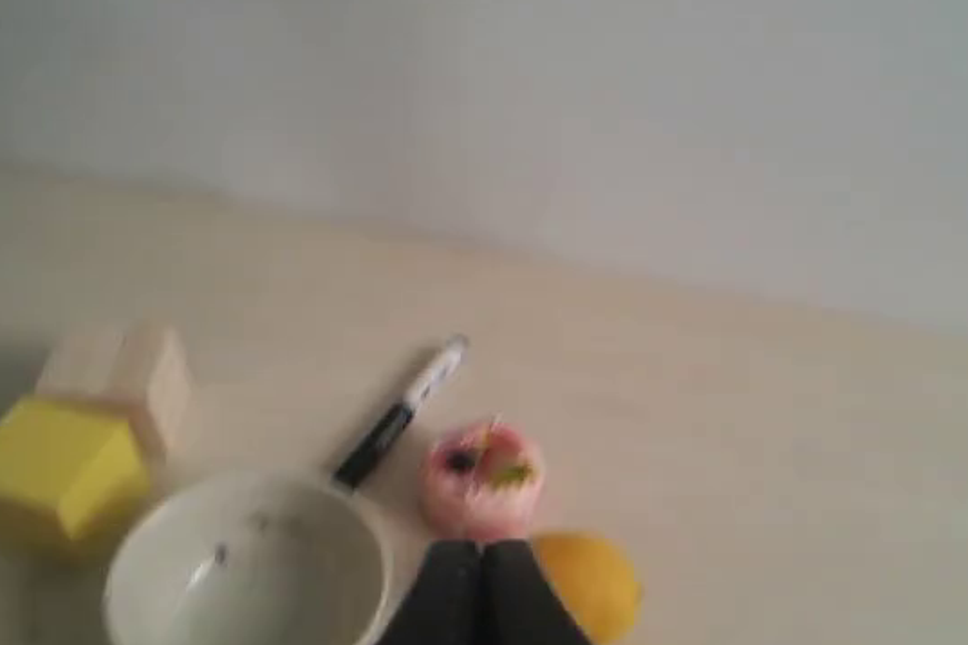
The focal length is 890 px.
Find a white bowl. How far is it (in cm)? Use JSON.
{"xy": [251, 579], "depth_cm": 45.3}
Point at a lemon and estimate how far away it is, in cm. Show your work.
Position in the image: (589, 573)
Edges: (563, 532), (628, 630)
Apparent span = √((628 − 563)² + (630 − 532)²) = 118 px
Actual span ≈ 5.3 cm
Distance = focal length × actual span / apparent span = 890 × 5.3 / 118 = 40.0 cm
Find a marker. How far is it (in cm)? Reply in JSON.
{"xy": [376, 443], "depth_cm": 51.9}
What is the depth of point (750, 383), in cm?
58.5
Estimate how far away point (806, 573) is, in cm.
48.1
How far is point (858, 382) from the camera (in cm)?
59.1
